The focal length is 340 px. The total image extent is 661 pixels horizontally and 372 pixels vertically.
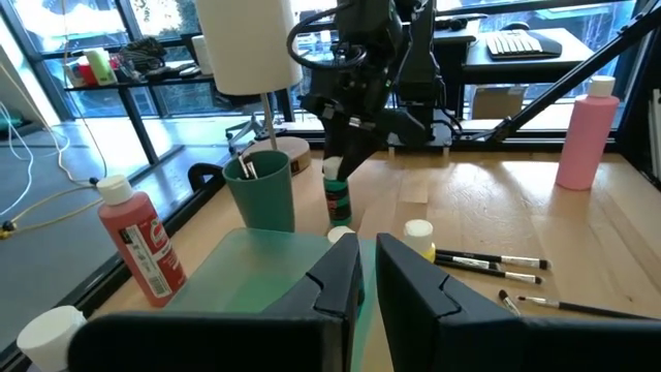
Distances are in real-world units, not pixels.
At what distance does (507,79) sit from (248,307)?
0.94 meters

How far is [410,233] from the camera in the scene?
0.32 meters

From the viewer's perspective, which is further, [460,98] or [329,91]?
[460,98]

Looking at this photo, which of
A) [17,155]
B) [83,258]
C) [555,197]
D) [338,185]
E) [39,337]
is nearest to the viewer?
[39,337]

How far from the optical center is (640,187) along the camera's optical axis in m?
0.50

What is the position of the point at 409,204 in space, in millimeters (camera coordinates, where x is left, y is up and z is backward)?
(-119, -23, -527)

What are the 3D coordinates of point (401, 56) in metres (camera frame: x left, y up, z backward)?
(-0.085, 0.168, -0.420)

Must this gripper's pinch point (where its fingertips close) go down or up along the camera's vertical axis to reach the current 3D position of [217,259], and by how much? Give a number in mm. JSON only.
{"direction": "down", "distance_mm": 61}

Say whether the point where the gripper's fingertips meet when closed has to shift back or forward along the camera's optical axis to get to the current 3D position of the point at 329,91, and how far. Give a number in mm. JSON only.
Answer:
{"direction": "forward", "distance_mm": 277}

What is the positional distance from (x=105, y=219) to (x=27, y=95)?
487.7cm

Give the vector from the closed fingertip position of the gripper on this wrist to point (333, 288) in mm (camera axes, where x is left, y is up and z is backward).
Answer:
(10, -1, 41)

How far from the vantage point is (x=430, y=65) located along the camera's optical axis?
1.958 ft

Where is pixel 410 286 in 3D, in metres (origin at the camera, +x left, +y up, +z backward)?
(-0.016, -0.020, -0.069)

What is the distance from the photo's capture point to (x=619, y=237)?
1.360 ft

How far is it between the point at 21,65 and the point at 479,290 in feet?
17.09

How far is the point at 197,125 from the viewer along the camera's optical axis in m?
3.71

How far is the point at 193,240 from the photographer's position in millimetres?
507

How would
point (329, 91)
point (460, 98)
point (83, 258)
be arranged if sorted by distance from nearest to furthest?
1. point (329, 91)
2. point (460, 98)
3. point (83, 258)

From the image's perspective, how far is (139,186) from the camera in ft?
8.54

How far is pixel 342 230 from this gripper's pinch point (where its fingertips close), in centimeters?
21.8

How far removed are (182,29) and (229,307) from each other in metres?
3.70

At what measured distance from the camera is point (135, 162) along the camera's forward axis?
9.856 feet

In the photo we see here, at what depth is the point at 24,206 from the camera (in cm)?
250.3

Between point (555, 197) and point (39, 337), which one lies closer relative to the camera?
point (39, 337)

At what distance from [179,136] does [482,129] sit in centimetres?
339.9

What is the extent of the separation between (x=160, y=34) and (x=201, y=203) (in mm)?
3599

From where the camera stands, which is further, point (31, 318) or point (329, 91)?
point (31, 318)
